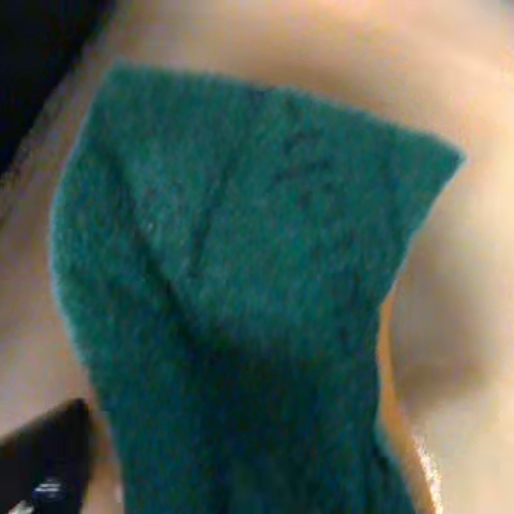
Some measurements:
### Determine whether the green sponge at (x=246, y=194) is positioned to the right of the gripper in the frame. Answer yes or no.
No.

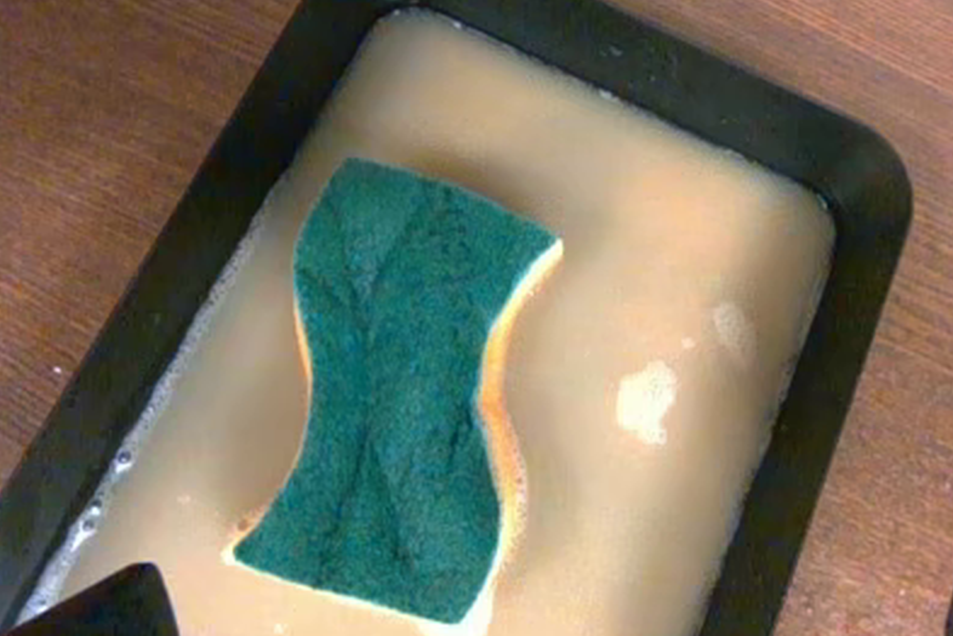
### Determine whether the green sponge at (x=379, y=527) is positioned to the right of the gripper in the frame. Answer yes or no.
No.

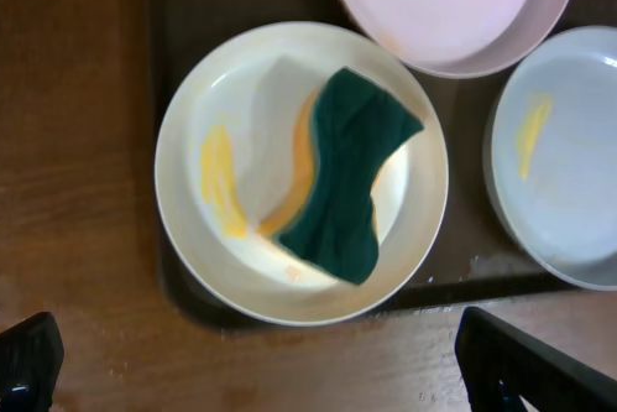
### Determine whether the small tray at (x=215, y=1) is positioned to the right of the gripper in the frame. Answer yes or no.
No.

